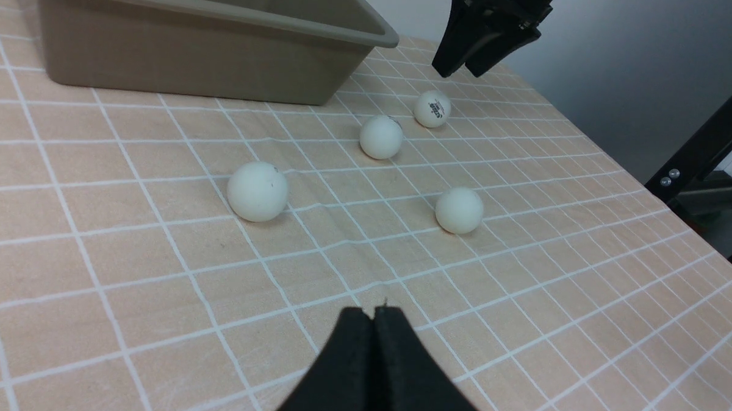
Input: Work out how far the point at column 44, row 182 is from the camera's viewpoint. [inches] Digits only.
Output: 12.0
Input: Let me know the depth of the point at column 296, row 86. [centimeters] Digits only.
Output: 47.8
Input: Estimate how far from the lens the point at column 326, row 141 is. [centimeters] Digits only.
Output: 48.0
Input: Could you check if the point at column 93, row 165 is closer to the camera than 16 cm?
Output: no
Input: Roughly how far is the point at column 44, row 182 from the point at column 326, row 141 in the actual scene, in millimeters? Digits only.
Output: 230
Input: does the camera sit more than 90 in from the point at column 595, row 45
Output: no
